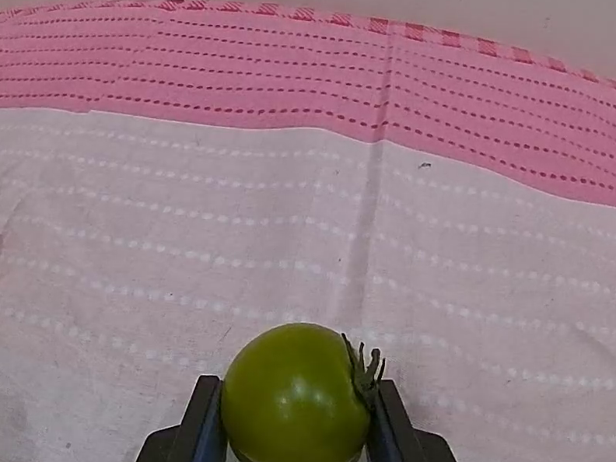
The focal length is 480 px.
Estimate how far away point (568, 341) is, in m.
0.143
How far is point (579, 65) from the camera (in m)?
0.284
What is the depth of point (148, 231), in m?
0.167
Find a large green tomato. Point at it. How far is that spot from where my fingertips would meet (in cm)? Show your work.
Where the fingertips would meet: at (296, 401), depth ≈ 12.9 cm
Large green tomato: at (295, 399), depth ≈ 9.3 cm
Ahead = object depth - fingertip depth = 9.3 - 12.9 = -3.6 cm
Right of the fingertips ≈ -0.1 cm
Down from the fingertips ≈ -1.1 cm
Straight-line distance = √(ahead² + right² + down²) = √((-3.6)² + (-0.1)² + (-1.1)²) = 3.8 cm
